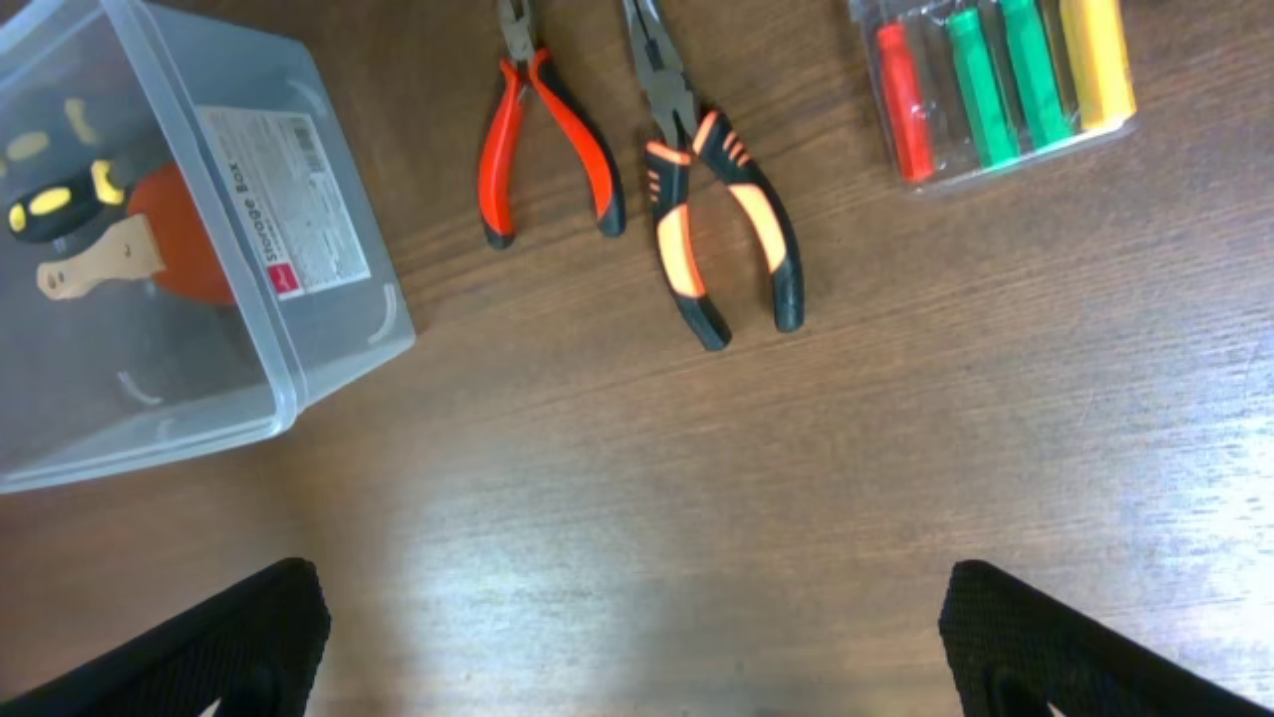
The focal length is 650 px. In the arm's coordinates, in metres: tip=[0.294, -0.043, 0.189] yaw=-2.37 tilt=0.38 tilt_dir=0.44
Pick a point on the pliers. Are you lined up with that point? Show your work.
Pliers: pixel (697, 130)
Spot straight below the gripper: (798, 313)
Gap right in the picture: about -0.043 m
Gap up in the picture: about 0.070 m
Picture right, in the arm's axes = (cos(yaw), sin(yaw)) = (cos(-2.37), sin(-2.37)) = (-0.717, -0.697)
Picture up, in the arm's axes = (-sin(yaw), cos(yaw)) = (0.697, -0.717)
Move = gap right * picture right + gap up * picture up = -0.043 * (-0.717, -0.697) + 0.070 * (0.697, -0.717) = (0.080, -0.020) m
Goal = tip + move = (0.294, -0.043) + (0.080, -0.020) = (0.374, -0.063) m
Distance to move = sqrt(0.080^2 + (-0.020)^2) = 0.082 m
Lined up (within 0.02 m)? 0.082 >= 0.02, so no
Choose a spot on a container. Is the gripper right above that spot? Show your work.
Container: pixel (1002, 80)
Spot straight below the gripper: (798, 313)
Gap right in the picture: about 0.060 m
Gap up in the picture: about 0.085 m
Picture right, in the arm's axes = (cos(yaw), sin(yaw)) = (cos(-2.37), sin(-2.37)) = (-0.717, -0.697)
Picture up, in the arm's axes = (-sin(yaw), cos(yaw)) = (0.697, -0.717)
Move = gap right * picture right + gap up * picture up = 0.060 * (-0.717, -0.697) + 0.085 * (0.697, -0.717) = (0.016, -0.103) m
Goal = tip + move = (0.294, -0.043) + (0.016, -0.103) = (0.310, -0.146) m
Distance to move = sqrt(0.016^2 + (-0.103)^2) = 0.104 m
Lined up (within 0.02 m)? 0.104 >= 0.02, so no
